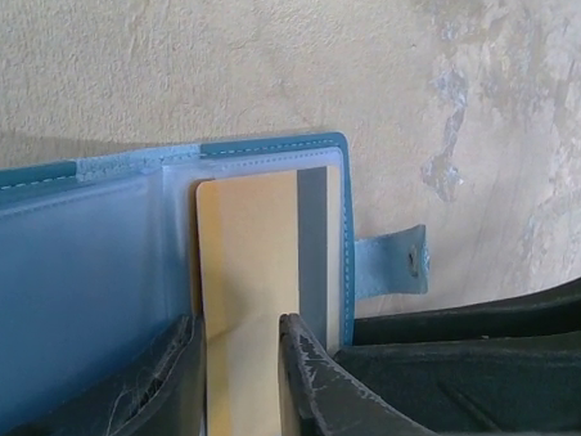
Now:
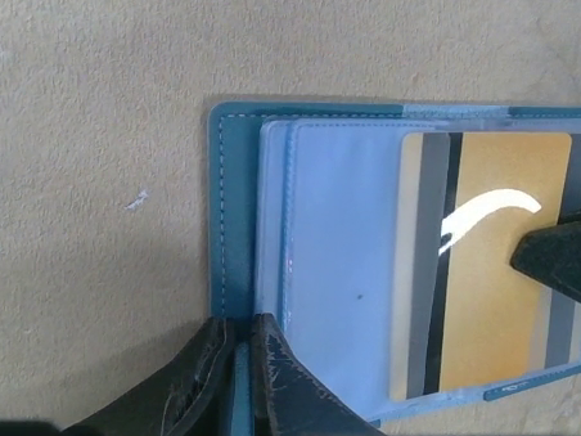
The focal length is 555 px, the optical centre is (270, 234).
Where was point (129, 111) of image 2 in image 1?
out of view
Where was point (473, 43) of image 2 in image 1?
[211, 108]
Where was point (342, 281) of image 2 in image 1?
hidden
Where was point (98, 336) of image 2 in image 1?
out of view
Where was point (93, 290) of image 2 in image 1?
out of view
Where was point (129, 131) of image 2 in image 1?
out of view
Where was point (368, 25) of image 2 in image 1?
[75, 89]
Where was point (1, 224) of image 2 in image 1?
out of view
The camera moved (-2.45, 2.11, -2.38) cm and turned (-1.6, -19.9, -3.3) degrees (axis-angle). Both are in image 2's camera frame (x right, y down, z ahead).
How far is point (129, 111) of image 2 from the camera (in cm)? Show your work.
In image 1: out of view, so can't triangulate
Estimated depth ≈ 13.3 cm
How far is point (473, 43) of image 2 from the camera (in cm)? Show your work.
In image 1: (211, 108)
Lens distortion: small
Without the rotation = (211, 108) rotated by (1.6, 19.9, 3.3) degrees = (415, 90)
Parallax in x = 415 − 473 = -58 px
Pixels from centre = 415 − 270 = 145 px
Depth = (focal length × move right − pixels from centre × move ahead) / parallax = (555 × (-2.45) − 145 × (-2.38)) / (-58) = (-1359.75 − (-345.1)) / (-58) = -1014.65 / (-58) = 17.5 cm
